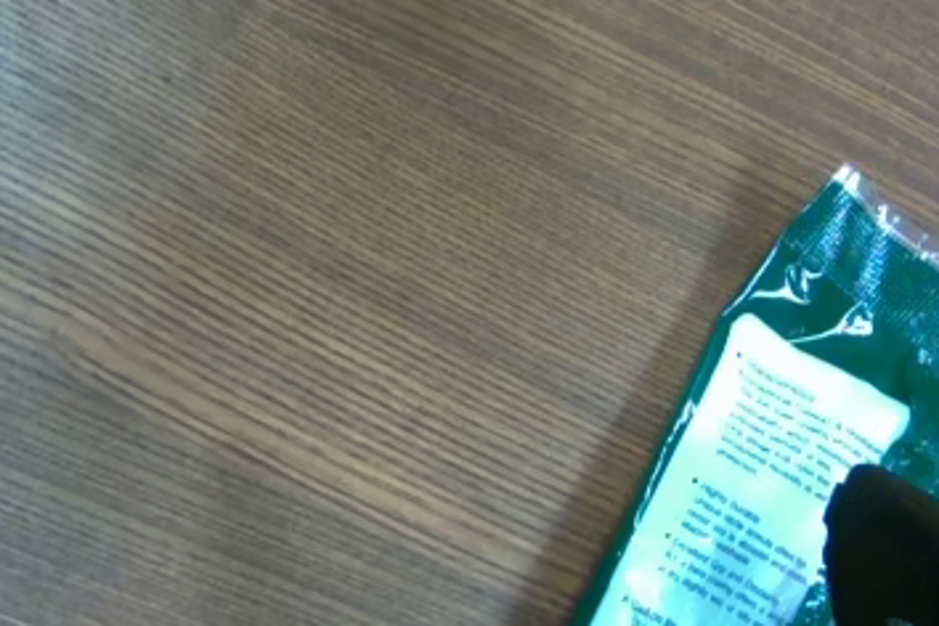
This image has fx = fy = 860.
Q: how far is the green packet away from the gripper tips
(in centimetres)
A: About 18.9 centimeters.
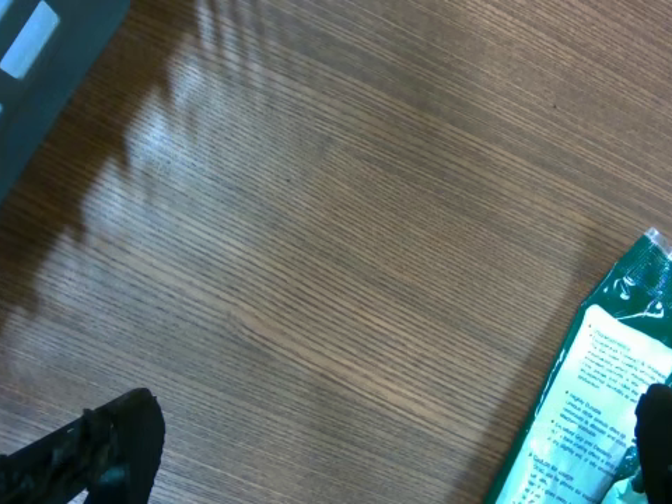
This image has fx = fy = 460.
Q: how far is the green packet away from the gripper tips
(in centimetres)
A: About 18.9 centimeters.
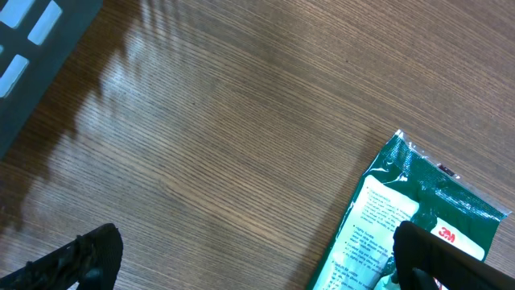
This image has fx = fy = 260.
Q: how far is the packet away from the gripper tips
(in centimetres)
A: About 18.9 centimeters.
